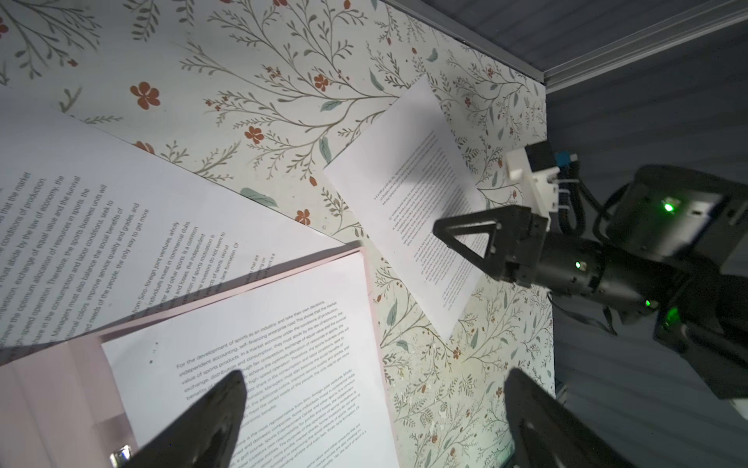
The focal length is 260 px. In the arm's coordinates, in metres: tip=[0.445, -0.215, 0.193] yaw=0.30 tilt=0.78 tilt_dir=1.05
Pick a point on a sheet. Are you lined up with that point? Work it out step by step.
Sheet: pixel (401, 178)
Spot straight below the gripper: (257, 302)
Gap right in the image ≈ 0.173 m
Gap up in the image ≈ 0.127 m
Image right, in the arm's axes = (cos(yaw), sin(yaw)) = (cos(0.30), sin(0.30)) = (0.955, 0.296)
Image up, in the arm's axes = (-sin(yaw), cos(yaw)) = (-0.296, 0.955)
Move = gap right × image right + gap up × image up = 0.173 × (0.955, 0.296) + 0.127 × (-0.296, 0.955) = (0.128, 0.172) m
New position = tip + move = (0.445, -0.215) + (0.128, 0.172) = (0.573, -0.043) m
Length of the move = √(0.128² + 0.172²) = 0.214 m
Lined up (within 0.02 m)? 0.214 ≥ 0.02, so no
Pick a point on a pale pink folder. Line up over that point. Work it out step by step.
Pale pink folder: pixel (63, 420)
Spot straight below the gripper: (257, 302)
Gap right in the image ≈ -0.114 m
Gap up in the image ≈ -0.056 m
Image right, in the arm's axes = (cos(yaw), sin(yaw)) = (cos(0.30), sin(0.30)) = (0.955, 0.296)
Image up, in the arm's axes = (-sin(yaw), cos(yaw)) = (-0.296, 0.955)
Move = gap right × image right + gap up × image up = -0.114 × (0.955, 0.296) + (-0.056) × (-0.296, 0.955) = (-0.092, -0.087) m
New position = tip + move = (0.445, -0.215) + (-0.092, -0.087) = (0.353, -0.302) m
Length of the move = √((-0.092)² + (-0.087)²) = 0.127 m
Lined up already (within 0.02 m)? 0.127 ≥ 0.02, so no
